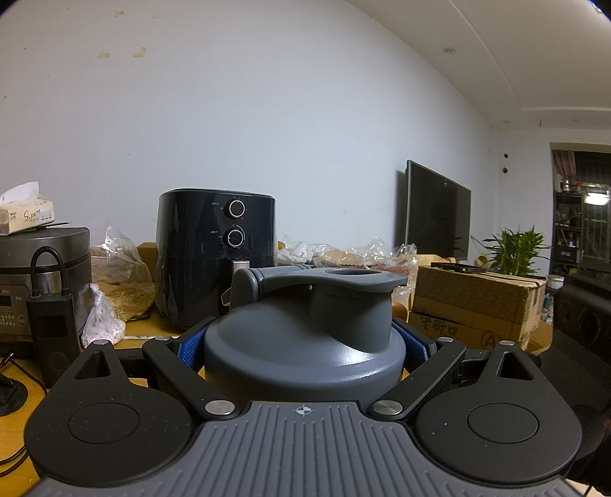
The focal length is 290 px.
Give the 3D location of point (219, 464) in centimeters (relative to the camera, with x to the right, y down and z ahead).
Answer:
(-1.6, 4.0, 4.3)

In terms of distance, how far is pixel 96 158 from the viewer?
26.69 inches

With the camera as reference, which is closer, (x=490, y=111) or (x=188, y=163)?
(x=188, y=163)

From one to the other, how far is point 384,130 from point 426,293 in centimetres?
119.7

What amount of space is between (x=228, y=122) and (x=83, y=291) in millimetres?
765

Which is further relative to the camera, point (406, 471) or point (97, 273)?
point (97, 273)

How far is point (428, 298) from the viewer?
49.2 cm

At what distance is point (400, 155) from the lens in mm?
1496

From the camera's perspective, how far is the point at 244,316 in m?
0.103

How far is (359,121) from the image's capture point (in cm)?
128.1

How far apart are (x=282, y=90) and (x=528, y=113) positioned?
2641 millimetres

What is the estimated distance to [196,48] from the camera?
2.586ft

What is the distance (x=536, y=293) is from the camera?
0.348 m

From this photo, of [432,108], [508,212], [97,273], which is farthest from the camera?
[508,212]

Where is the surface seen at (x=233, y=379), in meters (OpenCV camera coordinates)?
(-0.023, 0.040, 0.087)

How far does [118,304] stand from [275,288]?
63.5 centimetres

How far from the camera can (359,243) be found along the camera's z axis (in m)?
1.378

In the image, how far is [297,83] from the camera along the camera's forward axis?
1.058m

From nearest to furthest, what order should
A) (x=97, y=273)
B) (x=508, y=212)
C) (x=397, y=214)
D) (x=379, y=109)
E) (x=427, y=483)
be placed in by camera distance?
(x=427, y=483) → (x=97, y=273) → (x=379, y=109) → (x=397, y=214) → (x=508, y=212)

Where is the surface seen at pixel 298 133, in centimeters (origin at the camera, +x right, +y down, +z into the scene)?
(-2.2, -51.0, 109.7)

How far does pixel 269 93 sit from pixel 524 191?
112.61 inches

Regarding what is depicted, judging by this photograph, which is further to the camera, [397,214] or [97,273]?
[397,214]

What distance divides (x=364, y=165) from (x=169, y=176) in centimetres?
91.7
